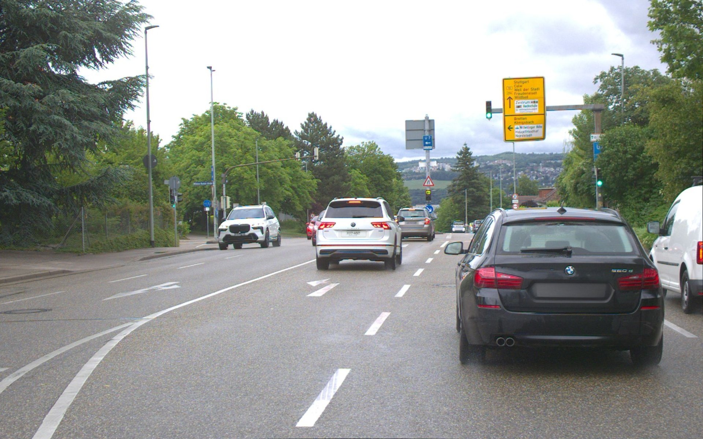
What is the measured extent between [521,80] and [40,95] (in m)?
26.1

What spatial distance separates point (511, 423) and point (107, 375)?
4127 millimetres

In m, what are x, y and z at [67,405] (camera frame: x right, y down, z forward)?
(-2.15, 1.44, 9.58)

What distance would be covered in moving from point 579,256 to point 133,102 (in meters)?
38.5

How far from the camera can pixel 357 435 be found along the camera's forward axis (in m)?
8.31

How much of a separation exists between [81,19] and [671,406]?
34.5m

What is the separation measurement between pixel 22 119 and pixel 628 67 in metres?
32.4

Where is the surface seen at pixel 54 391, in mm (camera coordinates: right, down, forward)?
(-2414, 1441, 10279)

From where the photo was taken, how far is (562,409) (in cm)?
932

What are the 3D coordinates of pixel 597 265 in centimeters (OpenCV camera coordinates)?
(202, 41, 1022)

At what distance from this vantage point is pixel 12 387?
1054 centimetres

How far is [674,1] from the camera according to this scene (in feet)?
104

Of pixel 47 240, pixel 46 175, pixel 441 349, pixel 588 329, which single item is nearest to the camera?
pixel 588 329

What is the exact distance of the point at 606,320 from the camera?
33.7 feet

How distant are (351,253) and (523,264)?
17.5 metres

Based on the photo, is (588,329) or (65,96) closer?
(588,329)

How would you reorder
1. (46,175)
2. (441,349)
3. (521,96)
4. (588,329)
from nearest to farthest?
1. (588,329)
2. (441,349)
3. (46,175)
4. (521,96)

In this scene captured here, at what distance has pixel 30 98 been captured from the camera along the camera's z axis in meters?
40.2

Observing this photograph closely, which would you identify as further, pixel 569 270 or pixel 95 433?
pixel 569 270

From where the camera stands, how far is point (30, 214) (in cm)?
4206

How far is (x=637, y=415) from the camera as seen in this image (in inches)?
357

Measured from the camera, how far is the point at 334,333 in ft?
48.6
